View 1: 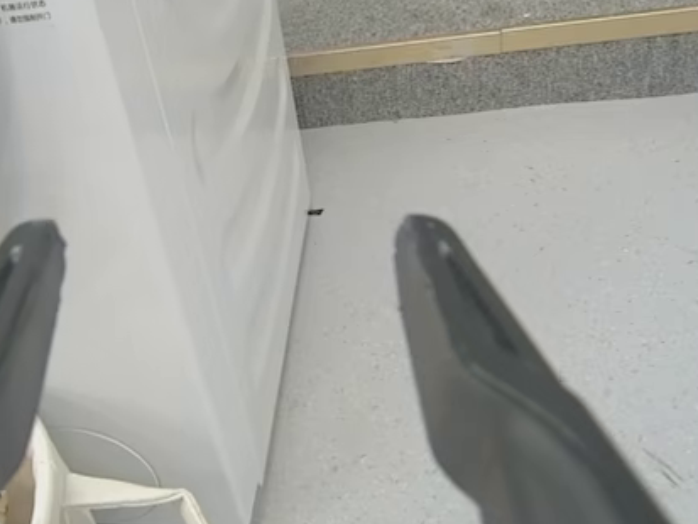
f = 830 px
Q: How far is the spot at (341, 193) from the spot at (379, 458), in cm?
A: 38.8 cm
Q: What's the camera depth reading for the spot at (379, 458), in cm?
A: 71.6 cm
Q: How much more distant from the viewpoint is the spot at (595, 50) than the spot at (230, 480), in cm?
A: 48.0 cm
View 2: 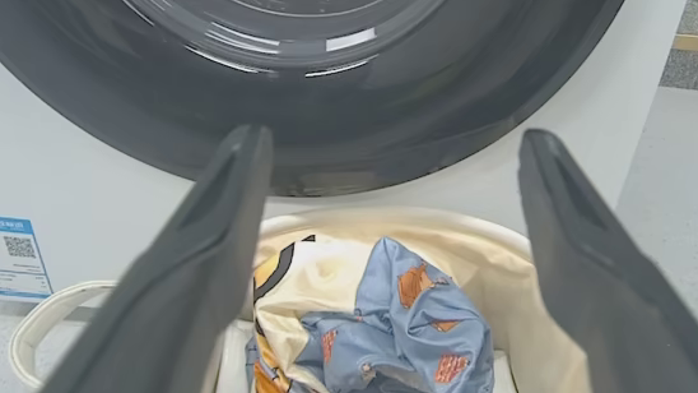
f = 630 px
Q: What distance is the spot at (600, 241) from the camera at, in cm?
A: 7.7 cm
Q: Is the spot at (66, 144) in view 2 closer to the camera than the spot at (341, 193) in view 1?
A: yep
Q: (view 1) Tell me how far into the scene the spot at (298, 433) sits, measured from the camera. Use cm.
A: 74.4 cm
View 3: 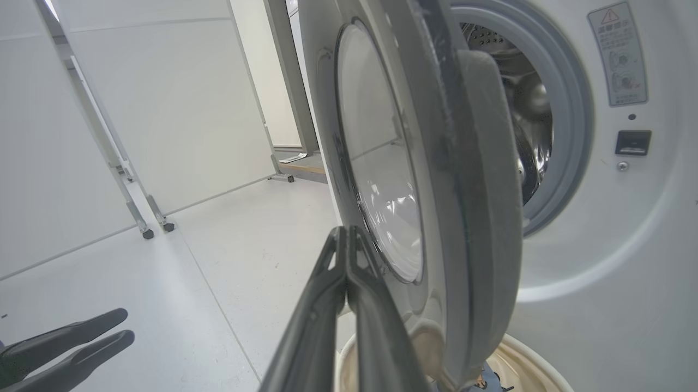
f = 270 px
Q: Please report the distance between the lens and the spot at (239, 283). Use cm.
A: 101.4 cm
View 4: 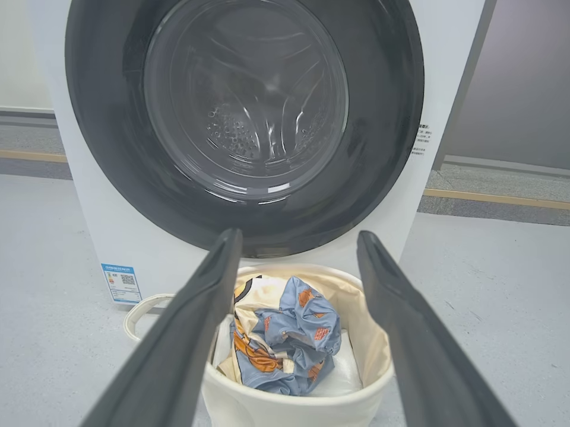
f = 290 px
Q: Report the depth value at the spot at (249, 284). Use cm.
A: 50.8 cm
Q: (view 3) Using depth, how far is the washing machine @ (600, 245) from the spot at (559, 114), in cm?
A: 14.3 cm
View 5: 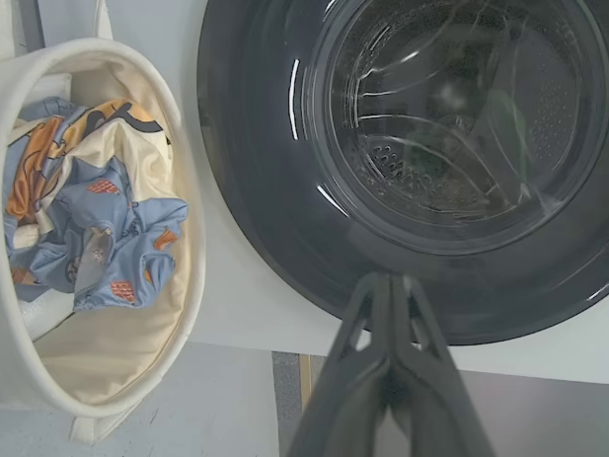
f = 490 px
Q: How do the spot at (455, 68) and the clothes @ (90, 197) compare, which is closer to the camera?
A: the clothes @ (90, 197)
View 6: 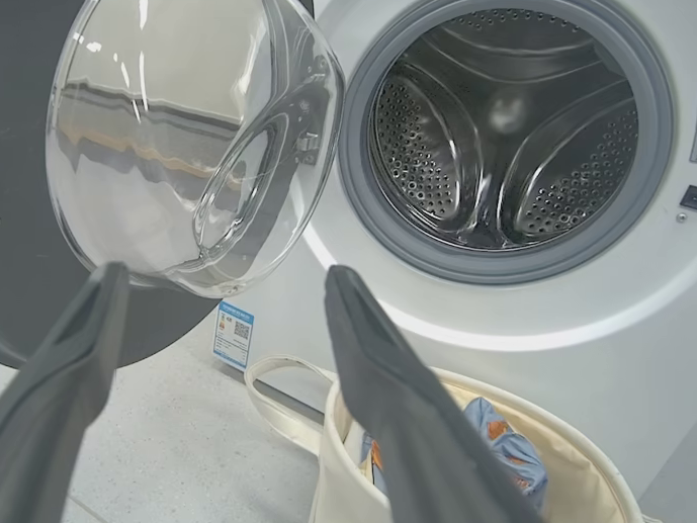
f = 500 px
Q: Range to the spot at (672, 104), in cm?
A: 51.5 cm
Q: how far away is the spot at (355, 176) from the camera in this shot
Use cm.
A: 65.4 cm
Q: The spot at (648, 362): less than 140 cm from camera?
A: yep
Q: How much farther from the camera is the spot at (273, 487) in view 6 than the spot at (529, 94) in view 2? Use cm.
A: 25.4 cm
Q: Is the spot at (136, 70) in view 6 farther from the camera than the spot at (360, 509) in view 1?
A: nope
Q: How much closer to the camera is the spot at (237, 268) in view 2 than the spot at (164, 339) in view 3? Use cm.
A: 71.0 cm
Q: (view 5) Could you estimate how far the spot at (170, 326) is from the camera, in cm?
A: 54.8 cm
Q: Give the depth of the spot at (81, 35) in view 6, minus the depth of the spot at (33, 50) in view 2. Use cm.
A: -19.2 cm
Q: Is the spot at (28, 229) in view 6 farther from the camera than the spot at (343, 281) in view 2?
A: nope
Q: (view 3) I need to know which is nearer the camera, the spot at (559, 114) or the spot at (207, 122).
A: the spot at (559, 114)
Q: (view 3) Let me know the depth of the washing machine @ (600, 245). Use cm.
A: 26.8 cm
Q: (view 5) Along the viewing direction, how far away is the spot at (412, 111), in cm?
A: 52.1 cm
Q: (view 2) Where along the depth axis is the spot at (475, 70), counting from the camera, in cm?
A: 43.3 cm
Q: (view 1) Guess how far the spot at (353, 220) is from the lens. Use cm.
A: 97.8 cm
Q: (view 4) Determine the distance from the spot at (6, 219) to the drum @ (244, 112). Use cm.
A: 105.0 cm
